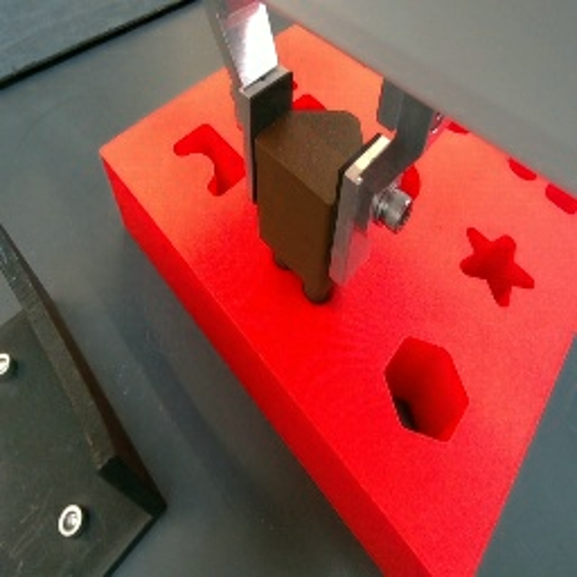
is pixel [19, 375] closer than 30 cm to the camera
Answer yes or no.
yes

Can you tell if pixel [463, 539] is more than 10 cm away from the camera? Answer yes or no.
yes

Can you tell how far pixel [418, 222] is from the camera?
18.3 cm

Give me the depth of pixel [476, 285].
16.9 cm

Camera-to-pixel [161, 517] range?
16.7 cm

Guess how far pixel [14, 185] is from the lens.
24.5 cm

